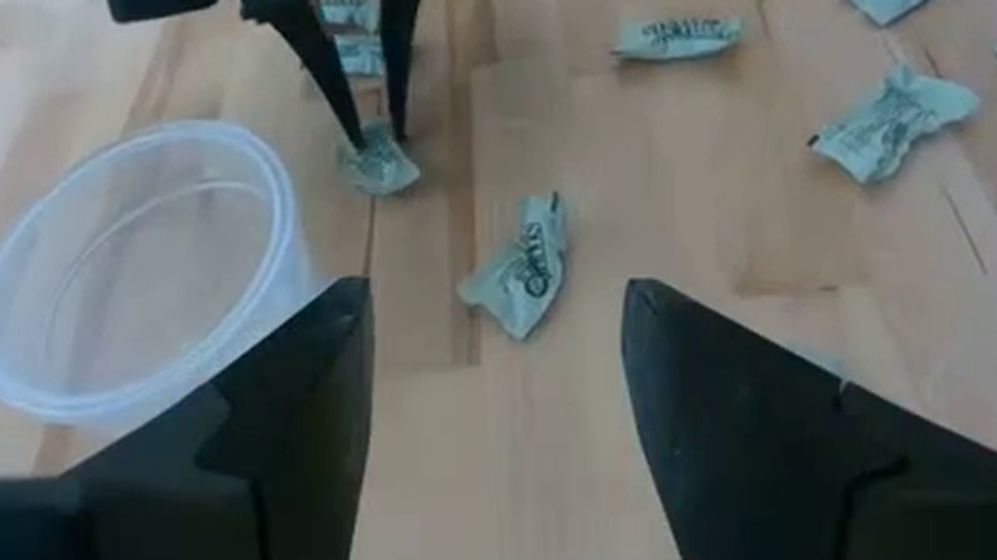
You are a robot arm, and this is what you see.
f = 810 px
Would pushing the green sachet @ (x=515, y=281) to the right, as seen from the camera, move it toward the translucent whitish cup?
no
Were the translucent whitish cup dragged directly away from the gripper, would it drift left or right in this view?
left
